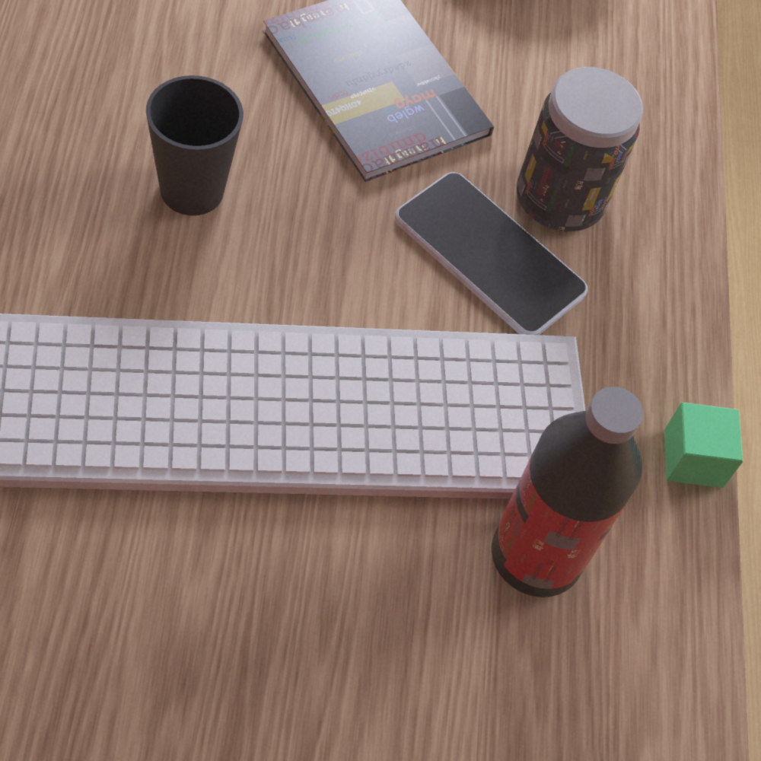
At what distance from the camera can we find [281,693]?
2.954ft

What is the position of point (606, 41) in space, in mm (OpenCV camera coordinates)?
(195, -293, 1238)

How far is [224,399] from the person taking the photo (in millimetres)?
985

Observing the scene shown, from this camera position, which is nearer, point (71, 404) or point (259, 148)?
point (71, 404)

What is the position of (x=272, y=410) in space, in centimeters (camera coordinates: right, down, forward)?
(-7.5, 2.1, 98.5)

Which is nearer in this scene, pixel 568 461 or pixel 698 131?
pixel 568 461

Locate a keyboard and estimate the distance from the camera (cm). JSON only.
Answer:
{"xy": [275, 406], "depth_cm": 98.7}

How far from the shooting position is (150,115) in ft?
3.319

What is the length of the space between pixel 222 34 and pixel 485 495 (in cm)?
46.2

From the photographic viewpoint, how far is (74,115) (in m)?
1.117

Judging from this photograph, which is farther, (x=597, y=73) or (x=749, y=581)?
(x=749, y=581)

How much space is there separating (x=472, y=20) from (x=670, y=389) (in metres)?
0.383

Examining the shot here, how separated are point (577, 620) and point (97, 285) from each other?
41.6cm

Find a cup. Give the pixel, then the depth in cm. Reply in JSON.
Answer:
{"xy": [193, 124], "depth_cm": 106.9}

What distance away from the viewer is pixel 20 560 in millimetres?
923

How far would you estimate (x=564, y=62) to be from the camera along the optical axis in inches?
47.96

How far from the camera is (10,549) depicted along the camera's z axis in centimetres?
92.6

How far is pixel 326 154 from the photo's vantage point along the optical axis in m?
1.131

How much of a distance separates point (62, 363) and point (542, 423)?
0.337 meters
